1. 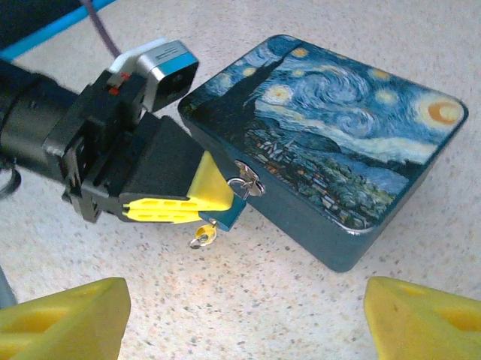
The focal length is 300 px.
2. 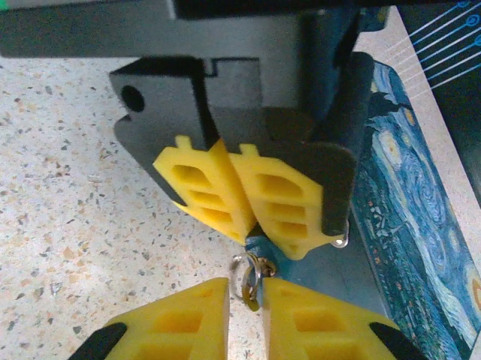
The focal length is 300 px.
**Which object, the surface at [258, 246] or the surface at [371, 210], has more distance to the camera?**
The surface at [371, 210]

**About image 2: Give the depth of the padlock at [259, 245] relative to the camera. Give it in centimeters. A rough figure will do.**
10 centimetres

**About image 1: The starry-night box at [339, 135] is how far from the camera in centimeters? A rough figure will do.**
19 centimetres

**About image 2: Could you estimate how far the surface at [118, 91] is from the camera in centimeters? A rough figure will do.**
6 centimetres

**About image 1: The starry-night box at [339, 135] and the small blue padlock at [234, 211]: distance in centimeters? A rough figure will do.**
9 centimetres

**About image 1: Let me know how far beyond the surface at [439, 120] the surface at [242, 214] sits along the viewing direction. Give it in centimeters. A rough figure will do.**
7 centimetres

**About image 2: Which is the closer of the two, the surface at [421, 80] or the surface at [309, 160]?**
The surface at [309, 160]

